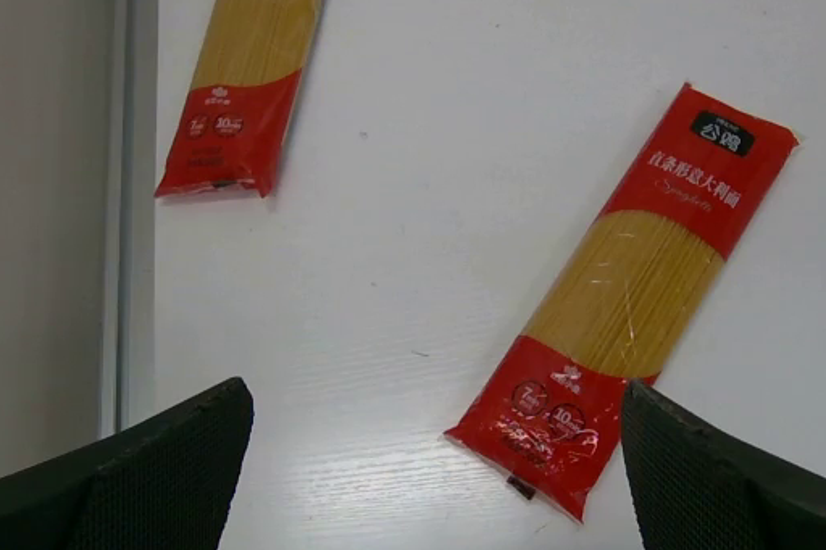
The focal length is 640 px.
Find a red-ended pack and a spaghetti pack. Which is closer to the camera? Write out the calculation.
Red-ended pack: pixel (239, 104), depth: about 42.6 cm
Spaghetti pack: pixel (620, 305), depth: about 37.2 cm
Compare the depths: 37.2 < 42.6
Closer: spaghetti pack
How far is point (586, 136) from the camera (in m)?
0.439
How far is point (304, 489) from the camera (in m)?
0.375
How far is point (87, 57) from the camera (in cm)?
47.0
